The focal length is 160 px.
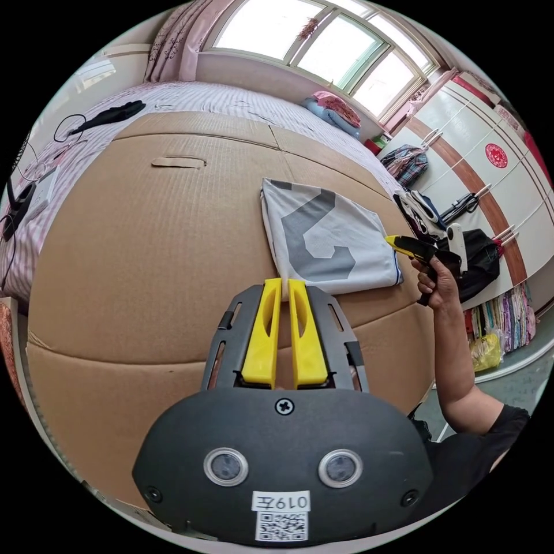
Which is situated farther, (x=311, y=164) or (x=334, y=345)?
(x=311, y=164)

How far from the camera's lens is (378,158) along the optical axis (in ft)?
5.971

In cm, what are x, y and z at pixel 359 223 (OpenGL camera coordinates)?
(17.9, 13.0, -32.6)

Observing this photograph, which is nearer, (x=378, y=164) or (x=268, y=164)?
(x=268, y=164)

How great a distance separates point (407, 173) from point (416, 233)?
1.612m

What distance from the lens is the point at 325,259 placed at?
0.814 ft

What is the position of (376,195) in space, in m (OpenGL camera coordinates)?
(0.421, 0.368, -0.573)

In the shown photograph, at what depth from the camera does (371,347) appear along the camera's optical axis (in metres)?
0.240

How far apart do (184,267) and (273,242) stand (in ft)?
0.388

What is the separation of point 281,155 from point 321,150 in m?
0.311

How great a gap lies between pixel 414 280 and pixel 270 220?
1.629 feet

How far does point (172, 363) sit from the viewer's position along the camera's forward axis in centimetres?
13.1

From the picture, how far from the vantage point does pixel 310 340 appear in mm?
78

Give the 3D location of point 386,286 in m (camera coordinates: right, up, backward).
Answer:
(0.224, -0.012, -0.297)

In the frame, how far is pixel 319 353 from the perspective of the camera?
0.234 ft

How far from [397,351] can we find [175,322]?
391mm

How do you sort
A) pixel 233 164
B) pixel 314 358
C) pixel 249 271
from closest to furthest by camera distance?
pixel 314 358, pixel 249 271, pixel 233 164

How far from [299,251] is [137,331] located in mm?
228

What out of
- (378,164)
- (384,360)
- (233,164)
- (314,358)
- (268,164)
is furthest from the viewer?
(378,164)

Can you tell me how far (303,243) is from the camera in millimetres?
239

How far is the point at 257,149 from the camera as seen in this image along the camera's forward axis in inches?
13.49

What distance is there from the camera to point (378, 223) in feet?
1.207
